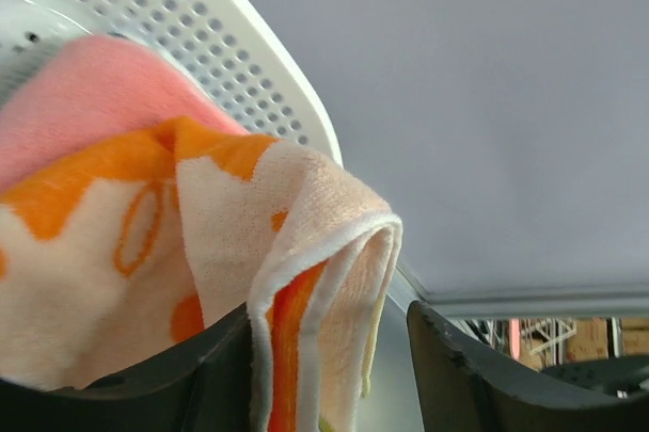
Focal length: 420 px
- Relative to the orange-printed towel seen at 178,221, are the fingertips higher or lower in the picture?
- In the picture, the fingertips appear lower than the orange-printed towel seen at 178,221.
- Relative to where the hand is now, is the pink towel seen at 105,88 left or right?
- That's left.
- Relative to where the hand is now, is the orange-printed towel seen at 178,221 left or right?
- That's left.
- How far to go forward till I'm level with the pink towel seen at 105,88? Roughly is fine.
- Approximately 7 centimetres.
